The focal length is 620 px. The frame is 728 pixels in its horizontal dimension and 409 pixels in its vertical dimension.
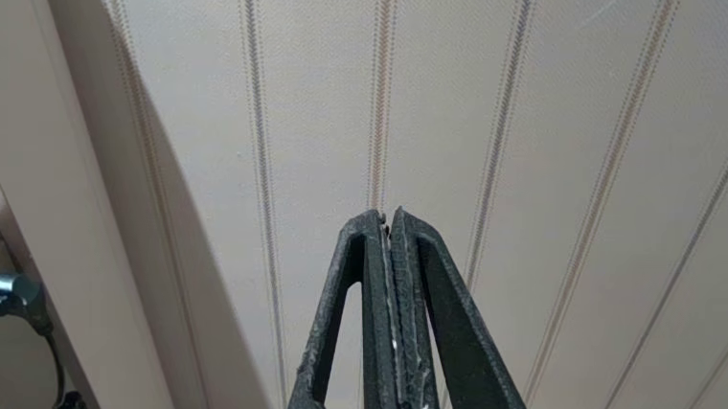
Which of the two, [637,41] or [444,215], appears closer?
[637,41]

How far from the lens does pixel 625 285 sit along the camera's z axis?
2.259ft

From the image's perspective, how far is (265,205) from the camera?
2.178ft

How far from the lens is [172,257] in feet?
2.342

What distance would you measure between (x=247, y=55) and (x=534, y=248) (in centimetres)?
35.7

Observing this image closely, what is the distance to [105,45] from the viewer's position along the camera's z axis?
0.566 meters

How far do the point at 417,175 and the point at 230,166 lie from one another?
7.58 inches

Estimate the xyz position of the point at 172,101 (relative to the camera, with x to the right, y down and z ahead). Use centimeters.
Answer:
(-18.7, -10.0, 59.7)

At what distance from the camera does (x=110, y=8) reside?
54.6 cm

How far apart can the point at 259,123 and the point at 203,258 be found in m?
0.199

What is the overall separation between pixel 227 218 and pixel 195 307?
156 millimetres

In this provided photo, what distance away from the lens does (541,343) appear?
75.2 centimetres

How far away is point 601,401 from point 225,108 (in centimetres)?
60.9

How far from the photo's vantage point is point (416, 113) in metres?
0.589

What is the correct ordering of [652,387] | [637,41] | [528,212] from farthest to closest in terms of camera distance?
1. [652,387]
2. [528,212]
3. [637,41]

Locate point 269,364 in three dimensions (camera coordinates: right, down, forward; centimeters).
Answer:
(-13.1, 22.0, 82.6)

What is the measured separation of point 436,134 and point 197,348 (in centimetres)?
44.5

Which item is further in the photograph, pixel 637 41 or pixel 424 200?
pixel 424 200

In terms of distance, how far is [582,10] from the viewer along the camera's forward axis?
1.726 ft

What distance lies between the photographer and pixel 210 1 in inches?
21.24

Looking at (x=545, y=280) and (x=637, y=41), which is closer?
(x=637, y=41)

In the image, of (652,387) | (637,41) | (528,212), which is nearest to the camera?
(637,41)

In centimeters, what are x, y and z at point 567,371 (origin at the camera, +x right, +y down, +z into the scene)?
(25.7, 21.2, 77.9)
